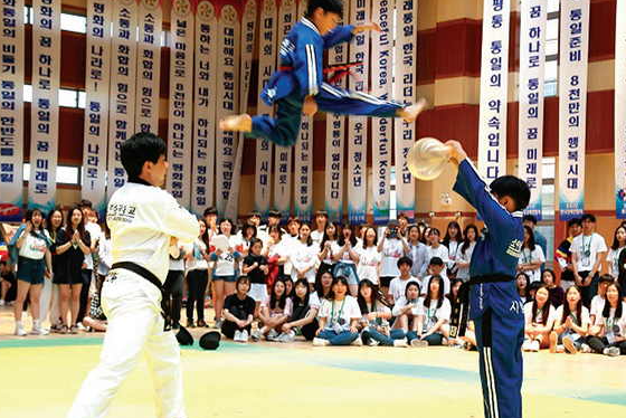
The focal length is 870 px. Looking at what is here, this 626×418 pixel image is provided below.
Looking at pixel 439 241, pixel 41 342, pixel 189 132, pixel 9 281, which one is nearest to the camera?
pixel 41 342

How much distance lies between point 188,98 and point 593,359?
1381cm

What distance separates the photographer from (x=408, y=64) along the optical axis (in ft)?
62.1

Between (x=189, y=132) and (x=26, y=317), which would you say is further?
(x=189, y=132)

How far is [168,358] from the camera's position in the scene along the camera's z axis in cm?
541

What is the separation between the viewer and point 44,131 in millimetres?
20285

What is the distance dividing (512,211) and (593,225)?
8.30 metres

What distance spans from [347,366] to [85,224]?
568cm

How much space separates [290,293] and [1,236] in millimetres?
4332

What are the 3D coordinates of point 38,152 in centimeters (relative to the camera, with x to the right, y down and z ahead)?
(-628, -129, 2022)

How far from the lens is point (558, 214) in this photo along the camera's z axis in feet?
52.2

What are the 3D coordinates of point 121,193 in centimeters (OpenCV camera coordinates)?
(-115, -9, 528)

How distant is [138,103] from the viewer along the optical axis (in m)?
21.6

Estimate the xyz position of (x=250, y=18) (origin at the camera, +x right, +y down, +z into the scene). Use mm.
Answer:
(-1596, -4910, 22688)

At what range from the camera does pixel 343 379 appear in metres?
8.77

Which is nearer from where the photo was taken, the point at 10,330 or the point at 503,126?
the point at 10,330

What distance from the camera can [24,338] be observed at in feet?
41.9

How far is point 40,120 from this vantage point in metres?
20.3

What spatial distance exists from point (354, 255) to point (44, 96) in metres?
9.92

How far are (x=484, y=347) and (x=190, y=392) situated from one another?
3276 millimetres

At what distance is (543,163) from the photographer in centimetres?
1735

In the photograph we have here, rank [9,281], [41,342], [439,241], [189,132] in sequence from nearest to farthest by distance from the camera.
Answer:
[41,342] → [439,241] → [9,281] → [189,132]

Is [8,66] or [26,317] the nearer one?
[26,317]
